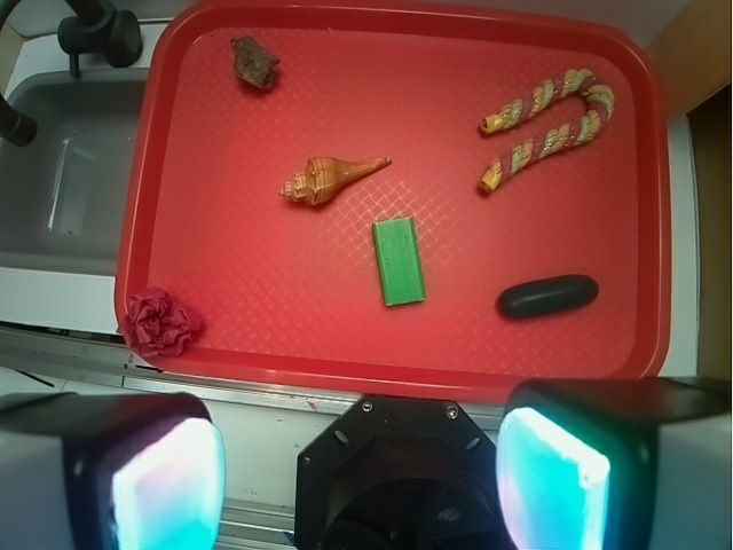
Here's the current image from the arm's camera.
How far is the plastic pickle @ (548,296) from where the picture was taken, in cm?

about 26.5 centimetres

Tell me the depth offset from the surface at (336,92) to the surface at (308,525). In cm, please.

about -4.3 centimetres

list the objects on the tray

brown rough lump, spiral shell, twisted rope, green block, dark oblong object, crumpled red thing

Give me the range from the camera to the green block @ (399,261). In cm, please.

about 27.4 centimetres

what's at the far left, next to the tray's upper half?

a grey sink

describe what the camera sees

A red tray with a handful of small assorted objects spread out on it sits beside a grey sink, with the gripper's glowing fingers at the bottom of the view.

